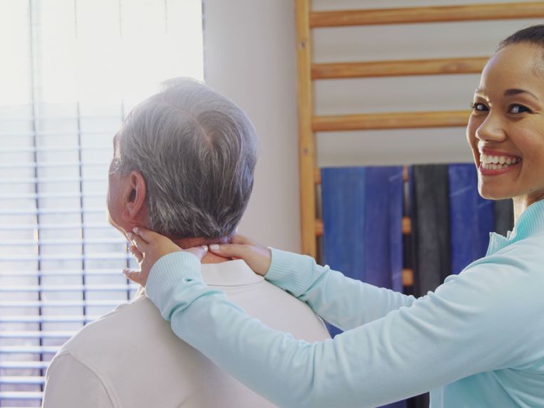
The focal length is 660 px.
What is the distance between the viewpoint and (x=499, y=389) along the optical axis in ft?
3.02

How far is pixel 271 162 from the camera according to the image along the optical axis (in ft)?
6.94

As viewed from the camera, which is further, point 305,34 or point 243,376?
point 305,34

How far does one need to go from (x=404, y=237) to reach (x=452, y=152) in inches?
12.1

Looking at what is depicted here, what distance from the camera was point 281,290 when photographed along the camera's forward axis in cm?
115

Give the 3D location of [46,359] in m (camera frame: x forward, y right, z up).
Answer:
(2.44, -0.81, -0.56)

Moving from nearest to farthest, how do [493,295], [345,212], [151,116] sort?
[493,295]
[151,116]
[345,212]

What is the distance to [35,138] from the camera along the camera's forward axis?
8.04 ft

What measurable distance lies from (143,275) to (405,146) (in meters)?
1.24

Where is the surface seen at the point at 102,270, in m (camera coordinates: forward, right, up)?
(2.40, -0.61, -0.24)

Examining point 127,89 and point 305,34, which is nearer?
point 305,34

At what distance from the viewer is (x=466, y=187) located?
191 cm

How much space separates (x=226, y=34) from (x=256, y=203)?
554 millimetres

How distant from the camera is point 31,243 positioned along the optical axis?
240cm

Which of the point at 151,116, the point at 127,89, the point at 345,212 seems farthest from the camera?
the point at 127,89

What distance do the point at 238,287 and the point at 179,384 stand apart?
0.60ft

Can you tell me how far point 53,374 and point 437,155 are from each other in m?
1.46

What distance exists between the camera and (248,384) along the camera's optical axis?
871mm

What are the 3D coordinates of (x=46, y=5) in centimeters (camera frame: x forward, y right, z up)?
(241, -81, 71)

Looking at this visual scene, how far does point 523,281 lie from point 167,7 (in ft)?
6.00

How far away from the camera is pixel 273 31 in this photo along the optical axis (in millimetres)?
2113

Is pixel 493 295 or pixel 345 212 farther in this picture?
pixel 345 212

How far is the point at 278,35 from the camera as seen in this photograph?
6.93 ft
